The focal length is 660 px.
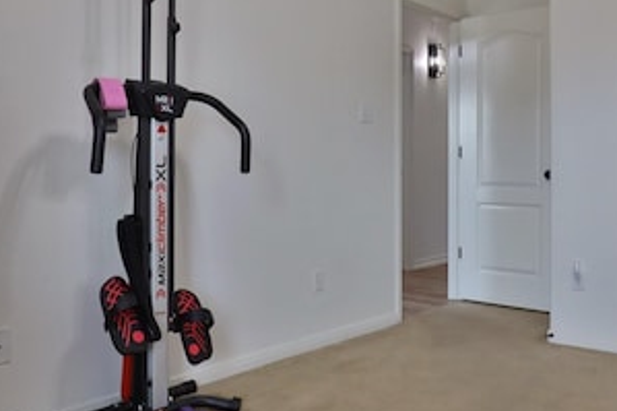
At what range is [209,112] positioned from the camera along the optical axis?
302 centimetres

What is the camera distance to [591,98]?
11.0ft

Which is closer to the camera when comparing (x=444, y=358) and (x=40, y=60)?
(x=40, y=60)

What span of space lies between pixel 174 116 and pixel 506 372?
189cm

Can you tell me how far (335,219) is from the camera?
3.67 metres

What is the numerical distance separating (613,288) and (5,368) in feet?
9.15

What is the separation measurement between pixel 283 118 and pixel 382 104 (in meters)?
0.84

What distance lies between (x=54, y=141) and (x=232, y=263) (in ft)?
3.26

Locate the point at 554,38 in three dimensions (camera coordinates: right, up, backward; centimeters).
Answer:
(136, 92, -348)

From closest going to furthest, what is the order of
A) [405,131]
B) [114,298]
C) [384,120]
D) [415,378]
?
[114,298], [415,378], [384,120], [405,131]

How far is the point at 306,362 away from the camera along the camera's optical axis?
3311mm

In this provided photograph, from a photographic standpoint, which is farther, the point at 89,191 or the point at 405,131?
the point at 405,131

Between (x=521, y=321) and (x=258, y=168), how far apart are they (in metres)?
1.98

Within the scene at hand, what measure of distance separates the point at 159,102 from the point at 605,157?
230cm

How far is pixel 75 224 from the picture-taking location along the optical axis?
257 centimetres

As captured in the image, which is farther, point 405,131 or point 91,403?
point 405,131

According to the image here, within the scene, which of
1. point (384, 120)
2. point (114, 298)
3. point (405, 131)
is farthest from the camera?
point (405, 131)

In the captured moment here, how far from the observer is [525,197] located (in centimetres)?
430

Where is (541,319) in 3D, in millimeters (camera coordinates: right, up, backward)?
(1486, -718, -4094)

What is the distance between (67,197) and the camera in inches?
100

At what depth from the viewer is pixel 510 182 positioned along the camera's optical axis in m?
4.38

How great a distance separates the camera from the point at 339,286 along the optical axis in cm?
370

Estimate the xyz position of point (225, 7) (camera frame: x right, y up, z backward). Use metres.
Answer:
(-0.37, 0.92, -3.06)
